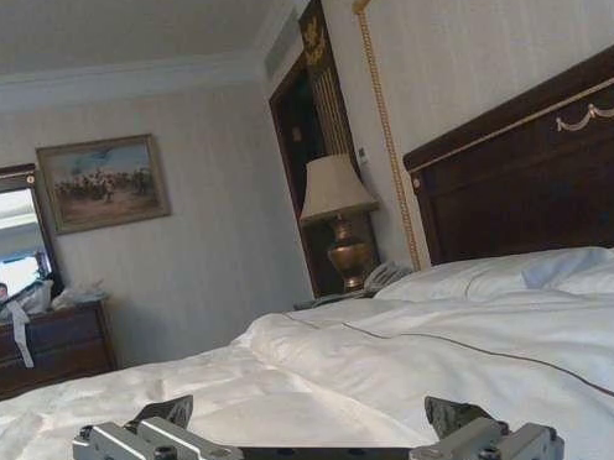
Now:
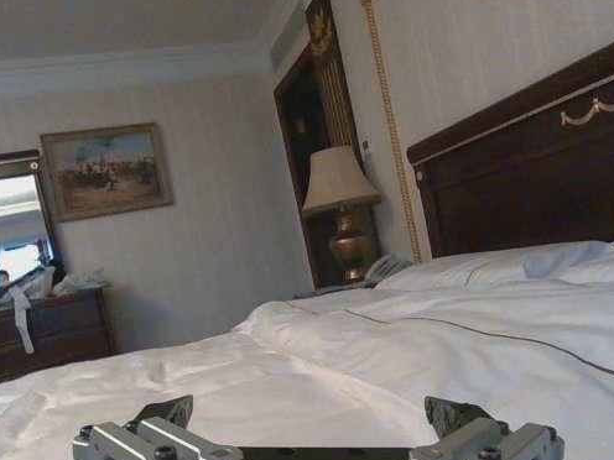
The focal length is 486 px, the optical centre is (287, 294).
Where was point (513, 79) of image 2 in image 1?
[507, 86]
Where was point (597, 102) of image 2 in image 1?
[592, 107]
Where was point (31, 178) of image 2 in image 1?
[28, 192]
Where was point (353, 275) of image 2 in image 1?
[352, 283]
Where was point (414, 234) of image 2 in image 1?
[412, 241]
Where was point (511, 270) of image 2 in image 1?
[511, 279]
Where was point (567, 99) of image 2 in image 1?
[562, 105]
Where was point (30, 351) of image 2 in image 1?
[30, 366]
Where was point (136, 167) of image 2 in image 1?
[133, 179]
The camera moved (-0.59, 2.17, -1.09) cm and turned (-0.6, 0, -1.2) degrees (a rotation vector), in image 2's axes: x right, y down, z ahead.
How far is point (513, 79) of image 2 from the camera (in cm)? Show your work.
Same point in image 1: (507, 86)
Lens distortion: small
Without the rotation = (507, 86) rotated by (0.6, 0, 1.2) degrees = (512, 85)
Shift in y = 85 - 79 = 6 px, too small to triangulate
Depth by eye: about 166.2 cm
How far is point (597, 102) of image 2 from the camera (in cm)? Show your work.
Same point in image 1: (592, 107)
Lens distortion: small
Without the rotation = (592, 107) rotated by (0.6, 0, 1.2) degrees = (597, 108)
Shift in y = 108 - 102 = 6 px, too small to triangulate
Depth by eye: about 134.4 cm
